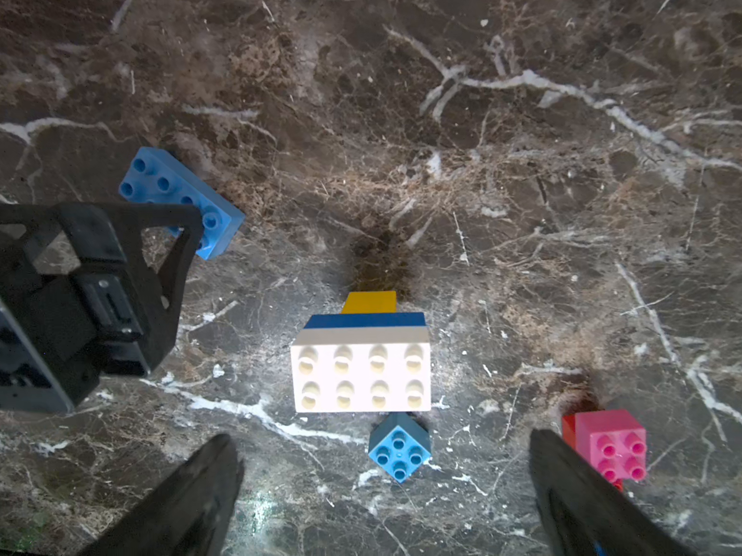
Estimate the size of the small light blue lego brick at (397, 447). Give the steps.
Physical size ≈ 3.7 cm
Endpoints: (380, 466), (419, 425)
Apparent size = sqrt((419 - 380)^2 + (466 - 425)^2) = 57 px
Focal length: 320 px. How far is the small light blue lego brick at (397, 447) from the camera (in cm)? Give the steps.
Distance = focal length * physical size / apparent size = 320 * 3.7 / 57 = 20.8 cm
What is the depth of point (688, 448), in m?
0.237
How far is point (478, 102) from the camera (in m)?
0.194
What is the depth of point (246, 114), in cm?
20.0
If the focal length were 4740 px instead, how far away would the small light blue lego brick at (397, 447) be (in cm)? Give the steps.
Distance = focal length * physical size / apparent size = 4740 * 3.7 / 57 = 307.7 cm
